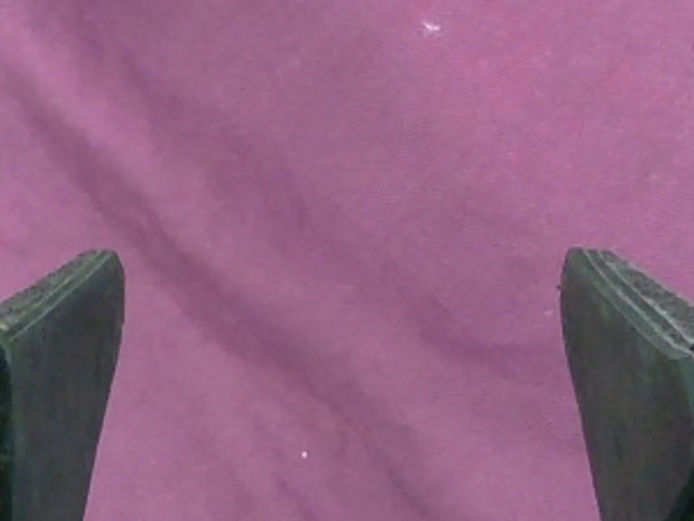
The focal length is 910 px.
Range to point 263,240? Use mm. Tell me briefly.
Seen from the camera, point 263,240 lies at a depth of 269 millimeters.
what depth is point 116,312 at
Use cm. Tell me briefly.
Point 116,312 appears at a camera distance of 14.9 centimeters.
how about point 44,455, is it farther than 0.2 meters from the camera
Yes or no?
no
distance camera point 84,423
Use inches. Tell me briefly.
Point 84,423 is at a depth of 5.2 inches.
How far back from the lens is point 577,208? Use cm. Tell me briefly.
In this image, the depth of point 577,208 is roughly 25.9 centimeters.
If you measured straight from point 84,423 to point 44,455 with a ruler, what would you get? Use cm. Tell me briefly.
The direct distance between point 84,423 and point 44,455 works out to 1.6 centimeters.
